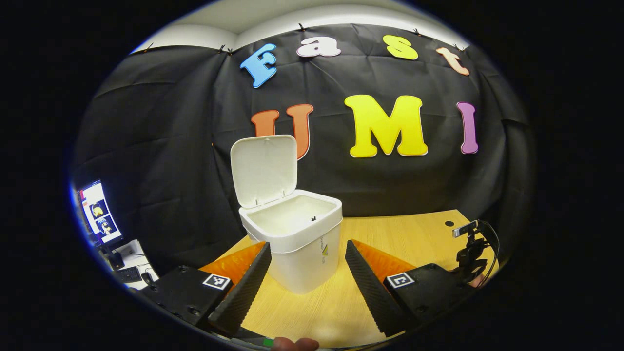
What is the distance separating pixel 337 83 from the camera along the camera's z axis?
549 millimetres

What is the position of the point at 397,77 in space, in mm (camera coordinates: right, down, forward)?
(382, -515, 468)

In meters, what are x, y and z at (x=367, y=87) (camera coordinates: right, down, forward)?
(0.238, -0.439, 0.522)

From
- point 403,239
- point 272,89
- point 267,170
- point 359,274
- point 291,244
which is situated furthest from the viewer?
point 272,89

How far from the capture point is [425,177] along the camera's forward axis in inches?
21.66

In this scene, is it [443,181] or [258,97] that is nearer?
[443,181]

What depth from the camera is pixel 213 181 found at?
76.2 centimetres

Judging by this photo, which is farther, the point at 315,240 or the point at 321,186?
the point at 321,186

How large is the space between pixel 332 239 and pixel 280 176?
22.5 cm

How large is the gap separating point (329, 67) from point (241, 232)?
1.17 meters

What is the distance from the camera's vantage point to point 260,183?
371mm

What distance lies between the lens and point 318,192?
2.271 feet

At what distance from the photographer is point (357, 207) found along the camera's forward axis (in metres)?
0.69

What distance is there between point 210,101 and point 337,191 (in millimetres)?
919

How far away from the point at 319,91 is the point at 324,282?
2.645ft

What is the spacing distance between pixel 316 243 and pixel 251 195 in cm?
20.1

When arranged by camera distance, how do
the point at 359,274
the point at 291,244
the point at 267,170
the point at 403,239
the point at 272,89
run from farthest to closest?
the point at 272,89 → the point at 403,239 → the point at 267,170 → the point at 291,244 → the point at 359,274

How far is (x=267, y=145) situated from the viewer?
35.2cm

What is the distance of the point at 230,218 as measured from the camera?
2.789 feet

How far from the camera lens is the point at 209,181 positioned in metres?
0.74

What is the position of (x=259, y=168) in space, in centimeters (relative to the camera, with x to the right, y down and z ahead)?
(-12.3, -2.9, 35.8)

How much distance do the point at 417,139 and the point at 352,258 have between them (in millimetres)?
631

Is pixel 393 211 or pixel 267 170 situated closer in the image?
pixel 267 170
